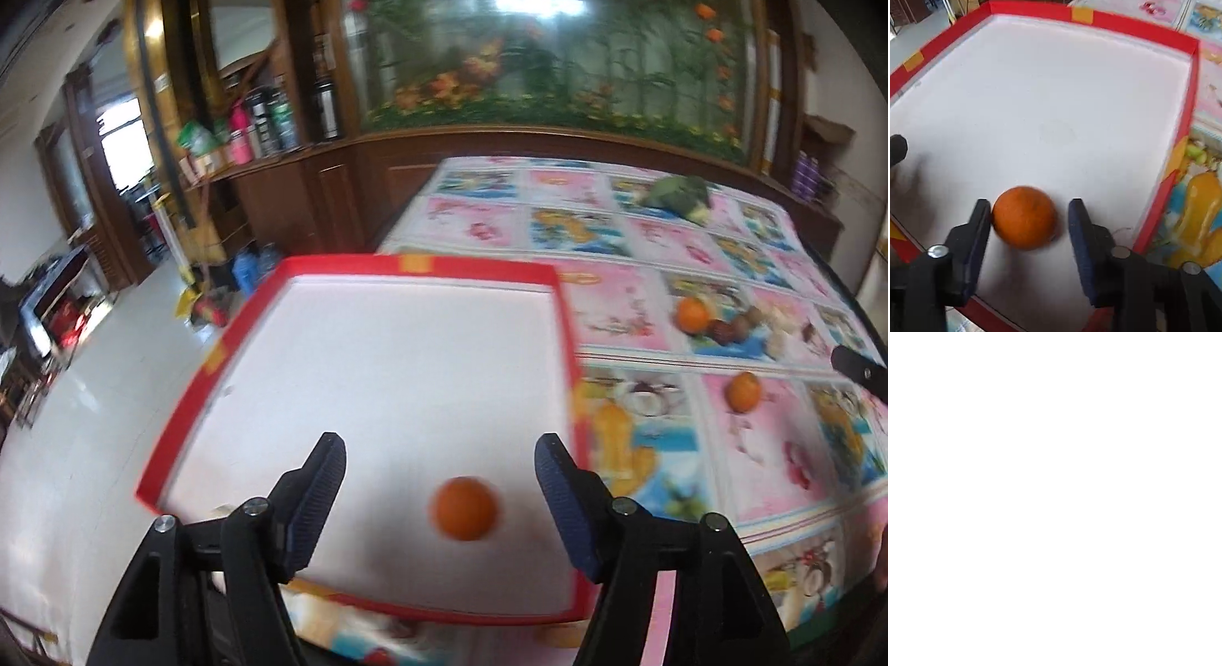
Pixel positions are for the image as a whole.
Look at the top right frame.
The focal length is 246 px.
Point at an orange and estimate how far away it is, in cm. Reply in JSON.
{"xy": [1024, 216], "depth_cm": 10.6}
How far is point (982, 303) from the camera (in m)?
0.113
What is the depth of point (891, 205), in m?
0.162
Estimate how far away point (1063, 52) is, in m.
0.225
